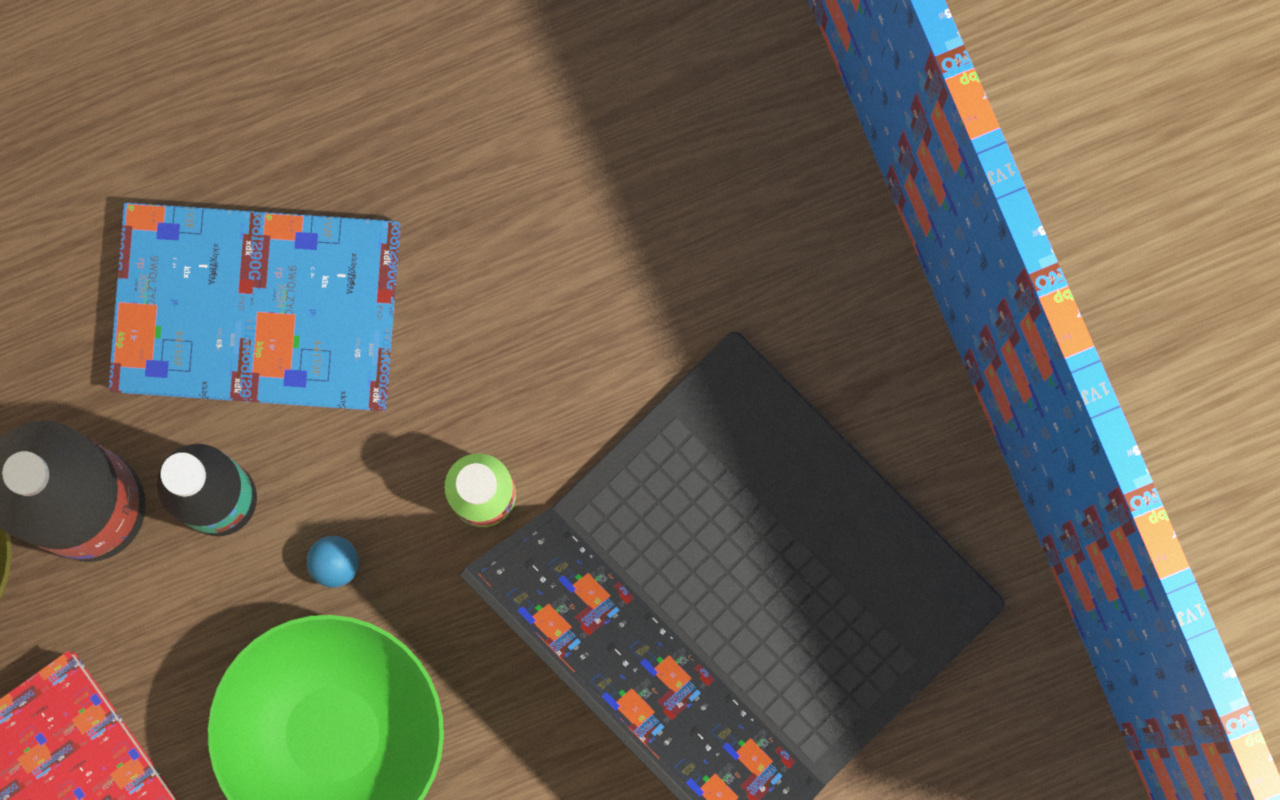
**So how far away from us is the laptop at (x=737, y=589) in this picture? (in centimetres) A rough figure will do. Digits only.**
305

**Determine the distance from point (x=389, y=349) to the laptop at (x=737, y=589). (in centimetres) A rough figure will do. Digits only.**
33

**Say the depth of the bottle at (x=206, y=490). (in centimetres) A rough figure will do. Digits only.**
288

